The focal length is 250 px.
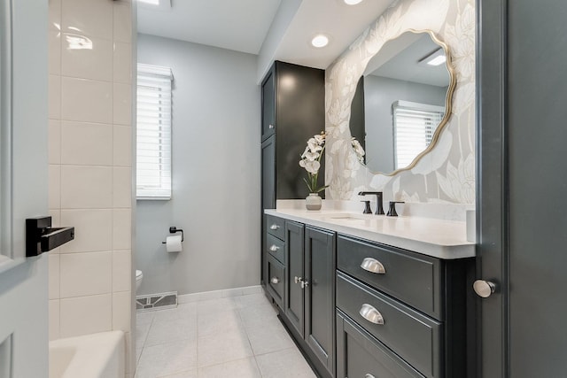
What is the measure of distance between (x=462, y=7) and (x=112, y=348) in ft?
7.29

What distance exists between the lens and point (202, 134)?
2.48 meters

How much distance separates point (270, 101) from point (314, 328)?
6.24 feet

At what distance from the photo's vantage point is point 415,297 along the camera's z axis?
2.47 ft

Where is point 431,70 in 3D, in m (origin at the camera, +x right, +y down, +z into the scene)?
(0.78, -0.63, 1.34)

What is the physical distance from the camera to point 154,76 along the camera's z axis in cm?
228

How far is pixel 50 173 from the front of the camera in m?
1.15

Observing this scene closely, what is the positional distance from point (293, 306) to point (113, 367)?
99cm

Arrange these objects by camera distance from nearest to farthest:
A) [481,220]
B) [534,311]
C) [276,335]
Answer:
[534,311], [481,220], [276,335]

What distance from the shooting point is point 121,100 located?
4.10 feet

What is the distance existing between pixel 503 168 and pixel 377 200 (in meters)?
0.96

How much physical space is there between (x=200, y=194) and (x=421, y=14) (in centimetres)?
216

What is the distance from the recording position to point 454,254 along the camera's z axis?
673mm

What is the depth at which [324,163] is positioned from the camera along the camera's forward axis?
7.80ft

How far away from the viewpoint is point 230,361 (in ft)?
5.04

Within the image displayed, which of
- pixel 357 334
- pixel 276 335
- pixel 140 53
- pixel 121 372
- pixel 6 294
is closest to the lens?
pixel 6 294

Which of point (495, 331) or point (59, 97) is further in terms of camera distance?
point (59, 97)

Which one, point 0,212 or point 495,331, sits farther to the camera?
point 495,331

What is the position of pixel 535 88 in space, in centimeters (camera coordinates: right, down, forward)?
(59, -23, 59)

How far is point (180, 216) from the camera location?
2400 mm

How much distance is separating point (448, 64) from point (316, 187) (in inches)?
54.0

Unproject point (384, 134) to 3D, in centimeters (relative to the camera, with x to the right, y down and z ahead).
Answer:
(67, -36, 167)

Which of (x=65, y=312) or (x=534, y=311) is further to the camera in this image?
(x=65, y=312)
